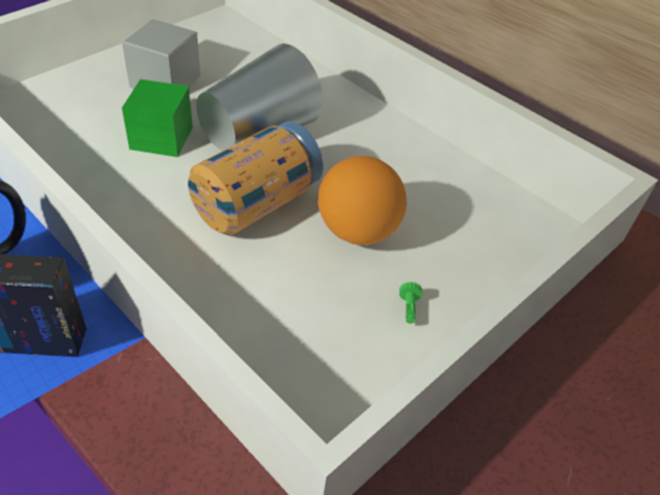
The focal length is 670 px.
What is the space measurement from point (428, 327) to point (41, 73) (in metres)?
0.534

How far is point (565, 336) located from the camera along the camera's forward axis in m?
0.560

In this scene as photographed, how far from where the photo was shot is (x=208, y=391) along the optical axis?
0.471 meters

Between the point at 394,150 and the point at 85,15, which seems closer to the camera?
the point at 394,150

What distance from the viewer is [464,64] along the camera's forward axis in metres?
0.946

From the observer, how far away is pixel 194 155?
679mm

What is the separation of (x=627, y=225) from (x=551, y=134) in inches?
4.18

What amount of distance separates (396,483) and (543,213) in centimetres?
31.9

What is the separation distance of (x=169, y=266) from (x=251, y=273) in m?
0.071

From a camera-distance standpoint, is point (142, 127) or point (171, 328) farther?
point (142, 127)

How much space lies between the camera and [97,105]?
0.725 meters

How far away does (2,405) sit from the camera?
476 mm

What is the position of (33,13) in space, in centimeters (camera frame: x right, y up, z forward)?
(-32.2, 25.4, 71.2)

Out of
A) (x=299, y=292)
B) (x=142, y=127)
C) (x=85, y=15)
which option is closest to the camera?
(x=299, y=292)

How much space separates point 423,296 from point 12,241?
0.347 m

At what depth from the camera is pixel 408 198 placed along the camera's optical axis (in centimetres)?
65.8

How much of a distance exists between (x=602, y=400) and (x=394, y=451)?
0.173m

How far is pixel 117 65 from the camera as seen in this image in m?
0.781

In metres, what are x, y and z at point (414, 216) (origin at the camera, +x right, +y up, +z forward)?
(0.080, 0.030, 0.641)

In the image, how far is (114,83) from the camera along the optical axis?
29.79 inches

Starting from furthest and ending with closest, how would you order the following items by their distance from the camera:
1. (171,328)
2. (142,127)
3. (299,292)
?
(142,127), (299,292), (171,328)

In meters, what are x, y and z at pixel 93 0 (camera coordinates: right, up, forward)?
(-0.271, 0.283, 0.755)
